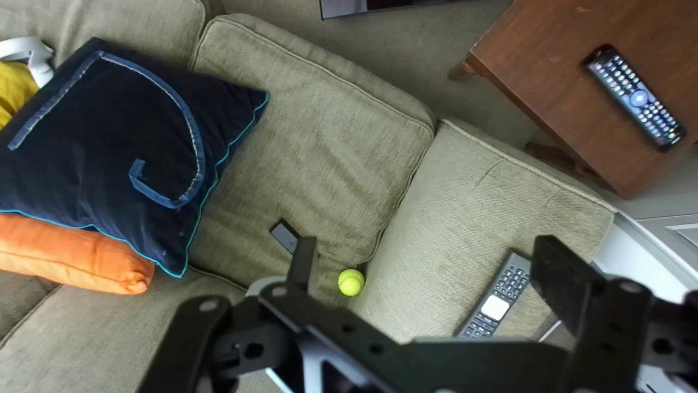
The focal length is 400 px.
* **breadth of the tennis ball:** 0.043 m
